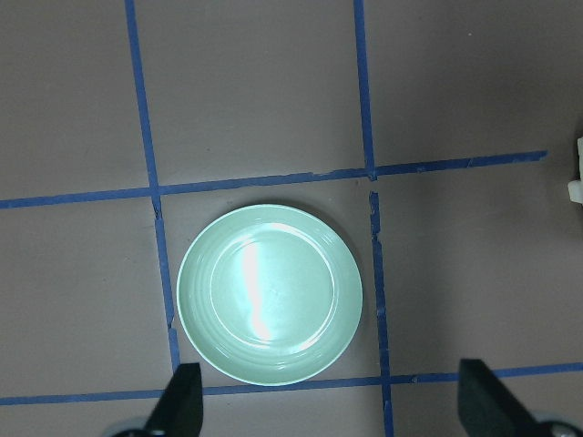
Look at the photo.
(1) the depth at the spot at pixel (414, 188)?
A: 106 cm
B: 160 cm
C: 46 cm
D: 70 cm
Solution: C
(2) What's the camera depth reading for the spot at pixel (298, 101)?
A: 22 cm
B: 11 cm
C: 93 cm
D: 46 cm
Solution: D
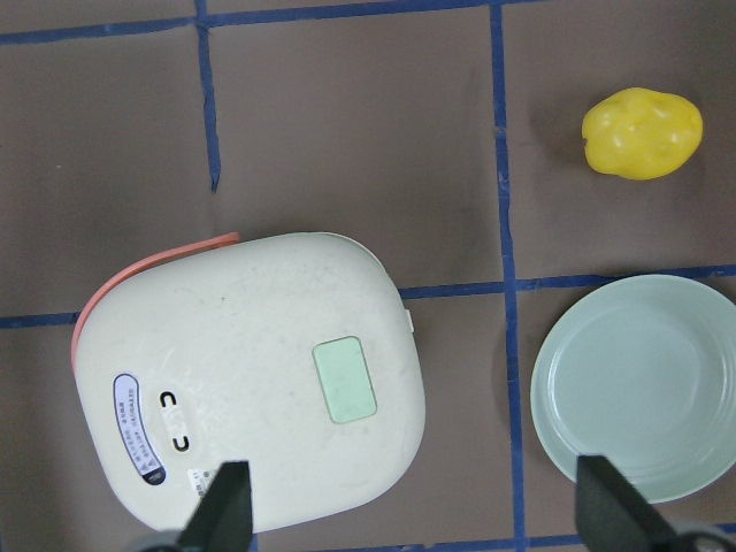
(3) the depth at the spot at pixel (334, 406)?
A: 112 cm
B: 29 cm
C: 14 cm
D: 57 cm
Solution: B
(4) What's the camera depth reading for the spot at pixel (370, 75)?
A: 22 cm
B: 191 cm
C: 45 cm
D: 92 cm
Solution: C
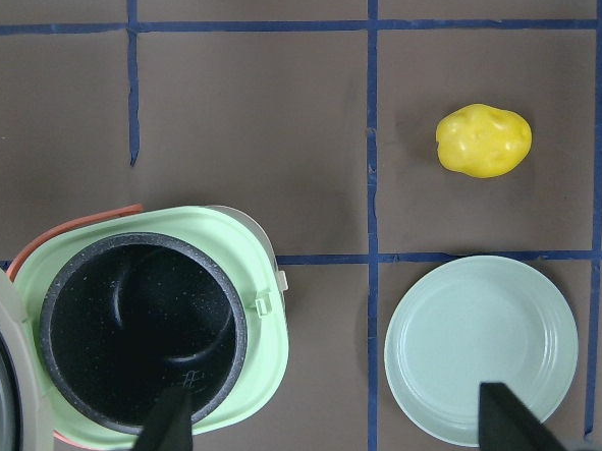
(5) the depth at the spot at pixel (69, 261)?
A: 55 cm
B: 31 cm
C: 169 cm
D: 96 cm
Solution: B
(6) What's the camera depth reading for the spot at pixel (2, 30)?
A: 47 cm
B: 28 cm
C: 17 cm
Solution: A
